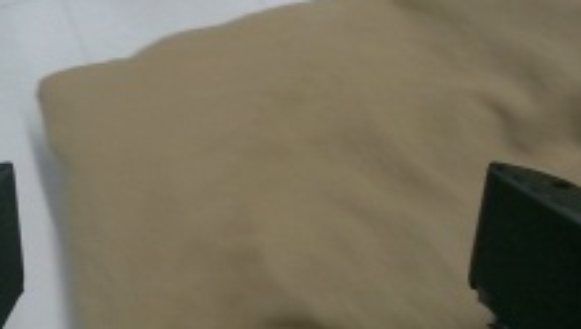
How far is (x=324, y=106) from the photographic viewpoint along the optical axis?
20.1cm

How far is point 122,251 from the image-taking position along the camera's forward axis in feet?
0.522

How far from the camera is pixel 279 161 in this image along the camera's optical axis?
18.6cm

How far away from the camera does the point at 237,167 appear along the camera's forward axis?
0.180 meters

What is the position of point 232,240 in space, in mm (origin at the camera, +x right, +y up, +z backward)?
(-17, -22, -167)

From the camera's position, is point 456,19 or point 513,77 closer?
point 513,77

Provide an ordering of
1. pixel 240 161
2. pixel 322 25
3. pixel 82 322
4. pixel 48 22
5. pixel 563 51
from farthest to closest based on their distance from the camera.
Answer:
1. pixel 48 22
2. pixel 322 25
3. pixel 563 51
4. pixel 240 161
5. pixel 82 322

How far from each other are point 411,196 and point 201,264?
0.233 feet

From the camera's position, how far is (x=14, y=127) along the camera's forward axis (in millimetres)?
228

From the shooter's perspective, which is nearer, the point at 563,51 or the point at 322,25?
the point at 563,51

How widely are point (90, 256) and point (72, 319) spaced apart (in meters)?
0.037

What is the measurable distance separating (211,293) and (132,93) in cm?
7.8

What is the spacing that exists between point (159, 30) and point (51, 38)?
5.3cm

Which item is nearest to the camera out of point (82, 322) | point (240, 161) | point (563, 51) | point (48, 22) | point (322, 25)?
point (82, 322)

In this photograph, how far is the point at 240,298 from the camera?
159 millimetres

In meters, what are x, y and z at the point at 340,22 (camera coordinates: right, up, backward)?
(0.019, 0.056, -0.232)

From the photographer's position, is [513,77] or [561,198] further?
[513,77]

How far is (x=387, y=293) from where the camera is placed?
0.158 metres

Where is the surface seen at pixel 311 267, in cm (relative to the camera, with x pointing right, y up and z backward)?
(0.5, -2.9, -16.6)

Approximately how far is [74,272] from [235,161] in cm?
6.0

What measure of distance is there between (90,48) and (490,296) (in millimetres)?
220

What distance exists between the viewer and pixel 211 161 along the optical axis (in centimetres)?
17.9

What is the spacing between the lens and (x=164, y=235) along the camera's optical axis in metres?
0.162
